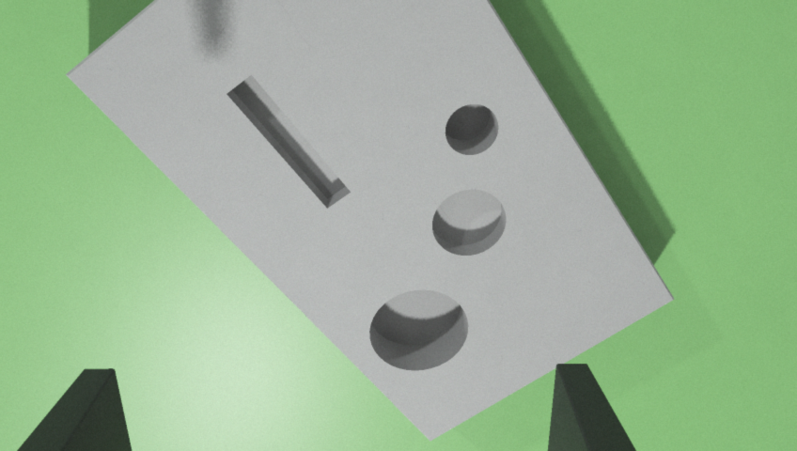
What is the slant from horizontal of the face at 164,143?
Roughly 0 deg
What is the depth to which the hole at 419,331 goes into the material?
Roughly 1.2 centimetres
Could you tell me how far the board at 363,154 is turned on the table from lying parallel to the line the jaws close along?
Roughly 55 deg
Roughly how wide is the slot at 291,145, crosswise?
Roughly 0.7 centimetres
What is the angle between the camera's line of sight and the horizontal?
Roughly 62 deg
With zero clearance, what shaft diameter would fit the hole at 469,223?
Roughly 1.9 centimetres
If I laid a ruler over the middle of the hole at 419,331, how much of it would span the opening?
Roughly 2.7 centimetres
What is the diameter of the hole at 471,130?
Roughly 1.3 centimetres
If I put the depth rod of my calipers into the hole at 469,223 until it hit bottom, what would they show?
Roughly 0.5 centimetres
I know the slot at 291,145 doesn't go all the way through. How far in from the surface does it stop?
Roughly 0.5 centimetres
